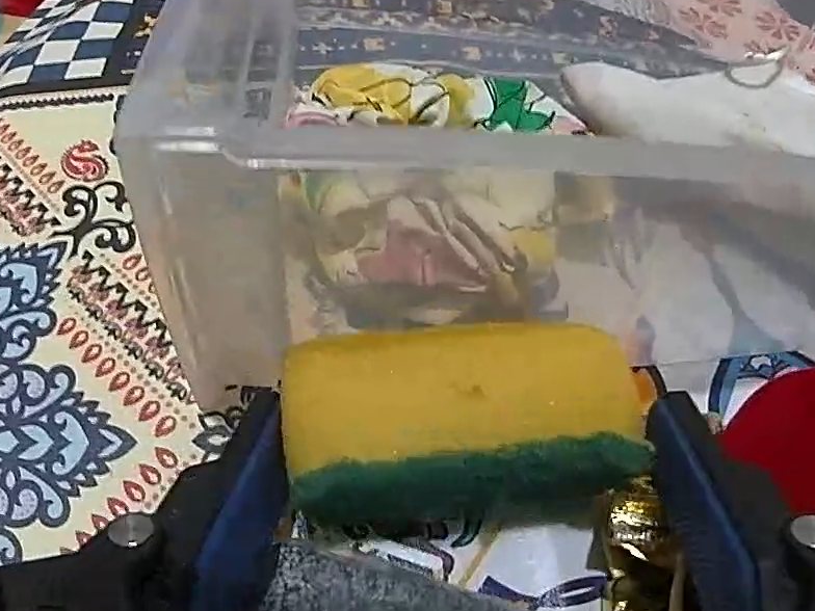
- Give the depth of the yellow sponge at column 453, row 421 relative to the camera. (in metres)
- 0.099 m
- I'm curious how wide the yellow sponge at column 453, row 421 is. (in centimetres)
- 3.3 cm
